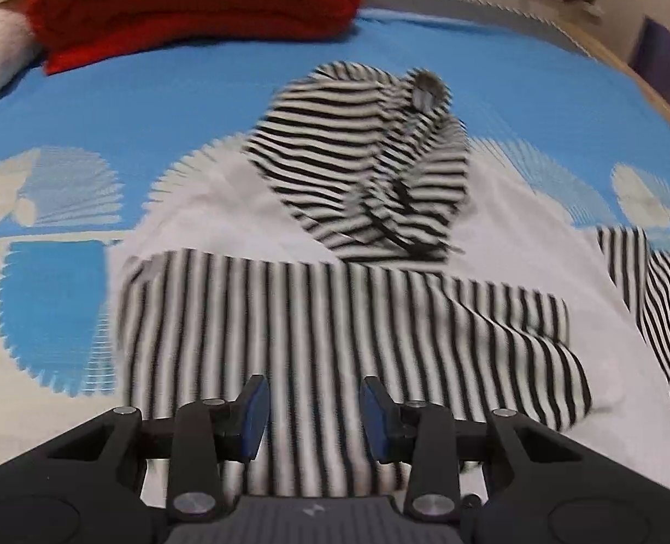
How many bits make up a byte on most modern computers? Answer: Eight bits
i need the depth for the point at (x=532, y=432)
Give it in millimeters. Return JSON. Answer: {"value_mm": 82}
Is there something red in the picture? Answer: Yes, there is a red piece of fabric near the top.
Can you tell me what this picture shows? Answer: A black gripper with blue-tipped fingers is held over a white garment with black-and-white stripes, laid out on a blue and cream patterned cloth, with red fabric behind it.
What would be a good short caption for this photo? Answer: Robot gripper over striped clothing
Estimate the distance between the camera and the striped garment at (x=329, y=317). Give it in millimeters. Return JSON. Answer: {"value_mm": 302}
